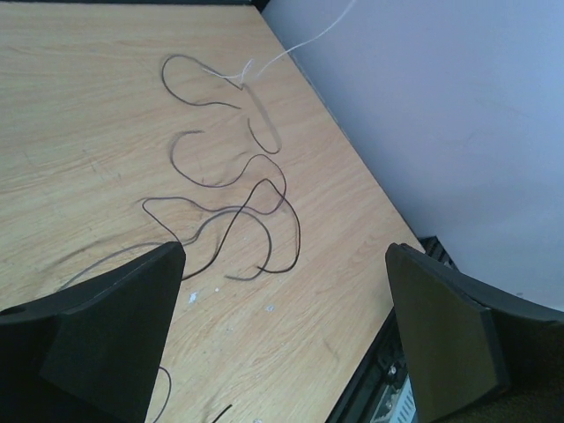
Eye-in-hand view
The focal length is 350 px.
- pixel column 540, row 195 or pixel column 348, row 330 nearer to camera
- Pixel column 348, row 330
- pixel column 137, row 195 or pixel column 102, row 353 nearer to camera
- Pixel column 102, row 353
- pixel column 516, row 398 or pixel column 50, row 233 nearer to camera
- Pixel column 516, row 398
